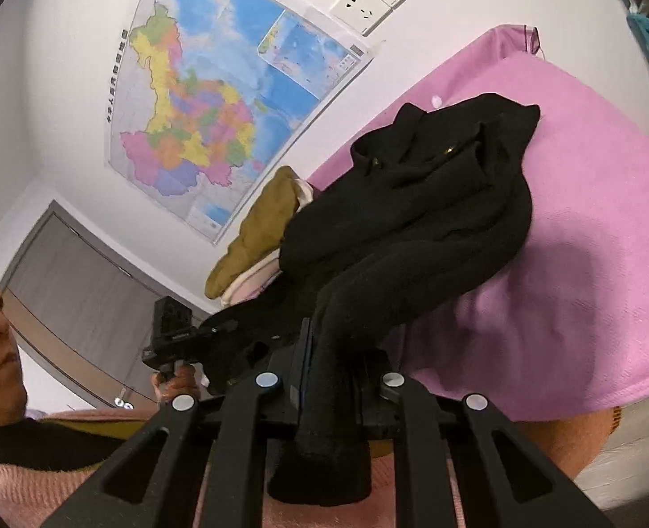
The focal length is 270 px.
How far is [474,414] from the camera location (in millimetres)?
61

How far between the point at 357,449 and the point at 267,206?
559 mm

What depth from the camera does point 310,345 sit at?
9.9 centimetres

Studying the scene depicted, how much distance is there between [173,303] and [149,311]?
1.09m

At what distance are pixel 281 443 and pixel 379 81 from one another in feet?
1.69

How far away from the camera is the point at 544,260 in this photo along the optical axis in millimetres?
145

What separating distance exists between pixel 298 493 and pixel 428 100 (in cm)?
51.5

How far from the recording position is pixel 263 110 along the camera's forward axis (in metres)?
0.51

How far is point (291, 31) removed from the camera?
35.3 cm

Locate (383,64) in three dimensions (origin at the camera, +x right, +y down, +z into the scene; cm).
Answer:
(9.9, -34.1, 37.5)

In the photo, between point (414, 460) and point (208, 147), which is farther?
point (208, 147)

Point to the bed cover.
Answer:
(593, 239)

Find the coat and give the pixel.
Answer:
(437, 212)

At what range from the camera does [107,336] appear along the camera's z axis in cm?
107.6

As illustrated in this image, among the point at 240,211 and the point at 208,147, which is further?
the point at 240,211

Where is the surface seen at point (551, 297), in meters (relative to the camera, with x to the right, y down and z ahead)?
(0.144, 0.022, 0.130)

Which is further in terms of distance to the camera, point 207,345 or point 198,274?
point 198,274

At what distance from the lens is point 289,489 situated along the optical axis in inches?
2.50

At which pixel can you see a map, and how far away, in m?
(218, 105), 0.509 m

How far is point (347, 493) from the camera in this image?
0.06 meters
